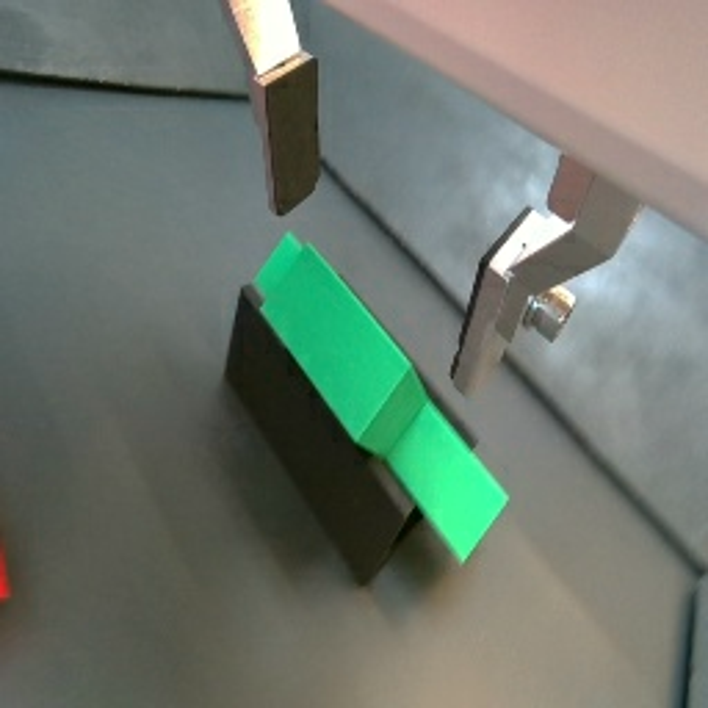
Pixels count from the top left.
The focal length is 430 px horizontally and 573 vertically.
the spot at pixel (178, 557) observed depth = 0.184 meters
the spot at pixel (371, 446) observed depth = 0.181 meters
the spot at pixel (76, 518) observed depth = 0.177 meters
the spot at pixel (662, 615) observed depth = 0.277 meters
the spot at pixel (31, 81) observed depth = 0.353 meters
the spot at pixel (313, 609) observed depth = 0.194 meters
